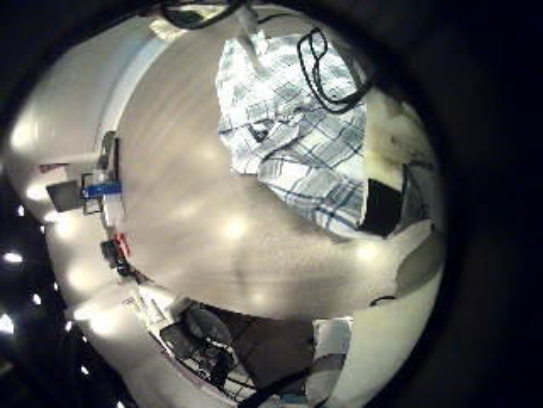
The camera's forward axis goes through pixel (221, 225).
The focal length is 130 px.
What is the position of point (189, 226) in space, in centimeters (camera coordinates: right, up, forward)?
(-8.1, -0.2, 31.6)

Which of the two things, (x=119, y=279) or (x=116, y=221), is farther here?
(x=119, y=279)

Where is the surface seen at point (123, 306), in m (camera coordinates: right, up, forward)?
(-3.100, -2.547, 2.916)

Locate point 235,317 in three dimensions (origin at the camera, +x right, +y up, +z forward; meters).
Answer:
(0.174, -1.142, 1.383)

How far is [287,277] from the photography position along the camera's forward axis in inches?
7.72

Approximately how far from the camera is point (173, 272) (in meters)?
0.426

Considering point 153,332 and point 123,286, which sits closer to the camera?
point 153,332

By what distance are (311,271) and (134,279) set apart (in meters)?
5.075

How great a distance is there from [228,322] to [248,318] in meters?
0.401

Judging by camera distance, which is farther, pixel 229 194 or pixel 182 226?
pixel 182 226

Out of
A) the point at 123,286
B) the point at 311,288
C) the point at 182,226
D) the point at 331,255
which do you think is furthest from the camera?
the point at 123,286

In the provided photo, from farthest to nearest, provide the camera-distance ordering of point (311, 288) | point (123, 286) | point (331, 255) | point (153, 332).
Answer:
point (123, 286) → point (153, 332) → point (311, 288) → point (331, 255)

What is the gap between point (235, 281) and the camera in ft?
0.878

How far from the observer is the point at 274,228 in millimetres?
195

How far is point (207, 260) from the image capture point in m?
0.303

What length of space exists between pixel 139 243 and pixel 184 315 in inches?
39.82

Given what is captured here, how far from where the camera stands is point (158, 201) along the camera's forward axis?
38.1cm

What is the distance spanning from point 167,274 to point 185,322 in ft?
3.410

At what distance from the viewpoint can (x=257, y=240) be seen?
217 mm

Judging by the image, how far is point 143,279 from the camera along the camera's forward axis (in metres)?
3.313

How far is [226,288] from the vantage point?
0.288 meters

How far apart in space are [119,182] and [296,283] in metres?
0.966

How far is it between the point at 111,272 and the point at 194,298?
16.861ft
